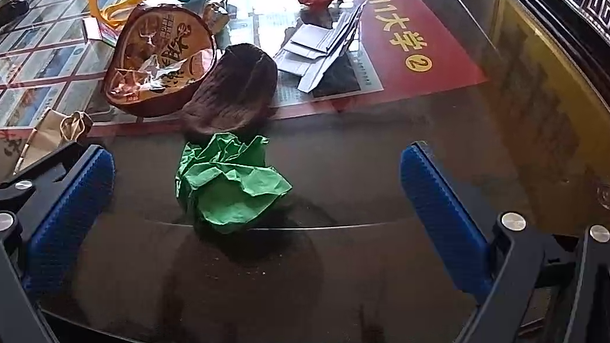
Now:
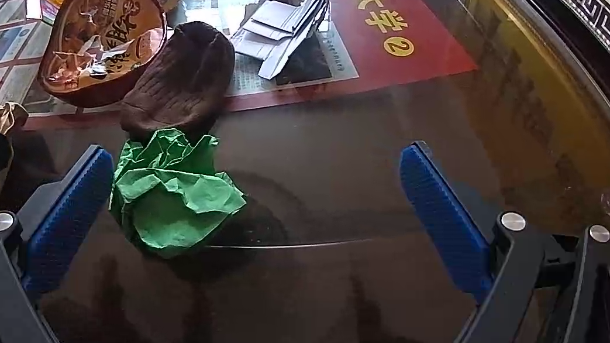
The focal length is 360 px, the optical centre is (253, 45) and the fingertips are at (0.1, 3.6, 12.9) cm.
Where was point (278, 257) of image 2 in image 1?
[315, 236]
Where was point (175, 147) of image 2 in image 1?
[232, 147]
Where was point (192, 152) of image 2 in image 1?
[247, 149]
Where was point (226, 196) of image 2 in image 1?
[275, 183]
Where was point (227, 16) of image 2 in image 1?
[268, 37]
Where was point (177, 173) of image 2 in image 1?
[235, 166]
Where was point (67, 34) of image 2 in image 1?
[128, 53]
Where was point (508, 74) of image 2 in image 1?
[535, 88]
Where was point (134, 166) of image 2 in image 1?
[197, 162]
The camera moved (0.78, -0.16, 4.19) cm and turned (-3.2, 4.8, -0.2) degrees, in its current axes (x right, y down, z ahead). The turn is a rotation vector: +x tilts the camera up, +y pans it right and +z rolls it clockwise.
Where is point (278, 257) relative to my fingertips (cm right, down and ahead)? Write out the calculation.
Match in image 1: (315, 236)
Lens distortion: noticeable, but triangulation still works here
Without the rotation = (315, 236) rotated by (3.2, -4.8, 0.2) degrees = (282, 209)
Parallax in y = 209 − 257 = -48 px
Pixels from centre = 209 − 45 = 164 px
Depth = (focal length × move down − pixels from centre × move ahead) ÷ parallax = (360 × (-0.16) − 164 × 4.19) ÷ (-48) = (-57.6 − 687.16) ÷ (-48) = -744.76 ÷ (-48) = 15.5 cm
Right of the camera ≈ 1.2 cm
Down from the camera ≈ 10.4 cm
From the fingertips = (right, down, depth) − fingertips = (1.2, 10.4, 15.5) − (0.1, 3.6, 12.9) = (1.1, 6.8, 2.6) cm
Between the fingers? no
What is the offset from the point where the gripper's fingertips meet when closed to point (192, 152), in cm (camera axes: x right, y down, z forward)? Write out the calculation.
Match in image 1: (247, 149)
Lens distortion: small
Without the rotation = (247, 149) rotated by (3.2, -4.8, 0.2) degrees = (217, 128)
Parallax in x = 217 − 192 = 25 px
Pixels from centre = 217 − 253 = -36 px
Depth = (focal length × move right − pixels from centre × move ahead) ÷ parallax = (360 × 0.78 − (-36) × 4.19) ÷ 25 = (280.8 − (-150.84)) ÷ 25 = 431.64 ÷ 25 = 17.3 cm
Right of the camera ≈ -3.1 cm
Down from the camera ≈ 5.4 cm
From the fingertips = (right, down, depth) − fingertips = (-3.1, 5.4, 17.3) − (0.1, 3.6, 12.9) = (-3.2, 1.8, 4.4) cm
Between the fingers? no
